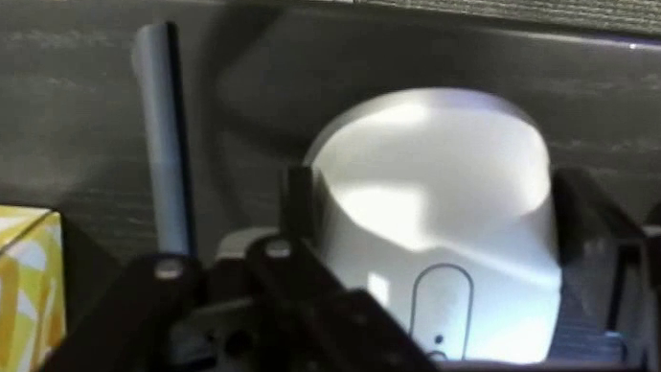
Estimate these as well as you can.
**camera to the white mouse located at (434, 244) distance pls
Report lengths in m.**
0.15 m

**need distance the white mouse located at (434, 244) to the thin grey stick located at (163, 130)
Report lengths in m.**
0.08 m

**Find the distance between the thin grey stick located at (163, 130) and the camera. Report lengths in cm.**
18 cm

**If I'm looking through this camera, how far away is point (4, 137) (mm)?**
186 mm

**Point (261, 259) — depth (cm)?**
12 cm

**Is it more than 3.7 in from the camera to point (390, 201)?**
yes

